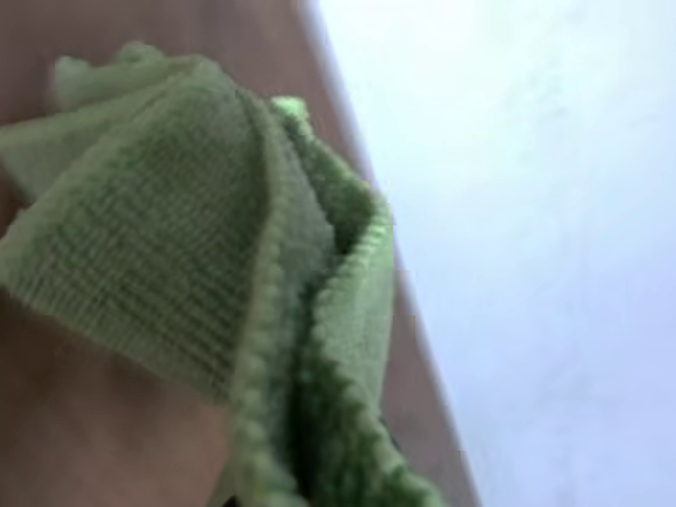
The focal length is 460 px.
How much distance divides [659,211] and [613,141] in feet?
0.26

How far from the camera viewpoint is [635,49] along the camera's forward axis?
313mm

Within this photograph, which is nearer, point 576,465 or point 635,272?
point 635,272

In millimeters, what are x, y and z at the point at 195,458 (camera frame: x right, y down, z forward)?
(-76, 109, 241)

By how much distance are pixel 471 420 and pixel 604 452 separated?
0.17 m

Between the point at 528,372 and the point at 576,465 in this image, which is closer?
the point at 528,372

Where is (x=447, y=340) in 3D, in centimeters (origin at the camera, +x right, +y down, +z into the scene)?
(12.7, 10.1, 53.7)

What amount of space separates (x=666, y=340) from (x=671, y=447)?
0.20 metres

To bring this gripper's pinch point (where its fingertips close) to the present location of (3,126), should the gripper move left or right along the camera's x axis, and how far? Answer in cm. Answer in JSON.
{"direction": "left", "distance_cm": 12.0}

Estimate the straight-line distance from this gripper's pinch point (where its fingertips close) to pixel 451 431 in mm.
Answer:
614

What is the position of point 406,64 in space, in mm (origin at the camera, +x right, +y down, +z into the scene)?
(52, -145, 350)

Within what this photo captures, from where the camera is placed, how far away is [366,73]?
1.186 ft

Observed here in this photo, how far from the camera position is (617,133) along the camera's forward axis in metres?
0.35

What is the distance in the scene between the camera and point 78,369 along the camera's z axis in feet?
0.62

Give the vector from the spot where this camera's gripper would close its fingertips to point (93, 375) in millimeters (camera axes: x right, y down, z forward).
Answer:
(-103, 19, 99)

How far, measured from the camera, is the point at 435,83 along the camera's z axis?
0.35m

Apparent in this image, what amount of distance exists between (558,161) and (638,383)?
305mm

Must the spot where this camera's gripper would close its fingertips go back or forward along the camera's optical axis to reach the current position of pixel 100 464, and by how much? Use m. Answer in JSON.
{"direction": "forward", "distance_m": 0.102}

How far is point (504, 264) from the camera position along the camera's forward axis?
449 millimetres

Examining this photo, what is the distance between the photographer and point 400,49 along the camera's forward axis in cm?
34.5

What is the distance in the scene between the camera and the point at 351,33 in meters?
0.34

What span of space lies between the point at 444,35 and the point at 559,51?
81mm

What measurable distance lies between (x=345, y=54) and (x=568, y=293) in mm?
311

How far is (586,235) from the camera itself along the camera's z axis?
407 millimetres

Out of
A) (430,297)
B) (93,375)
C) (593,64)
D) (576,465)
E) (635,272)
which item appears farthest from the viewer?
(576,465)

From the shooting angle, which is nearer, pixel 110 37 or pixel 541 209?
pixel 110 37

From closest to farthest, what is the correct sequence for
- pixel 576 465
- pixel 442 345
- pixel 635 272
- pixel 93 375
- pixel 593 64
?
1. pixel 93 375
2. pixel 593 64
3. pixel 635 272
4. pixel 442 345
5. pixel 576 465
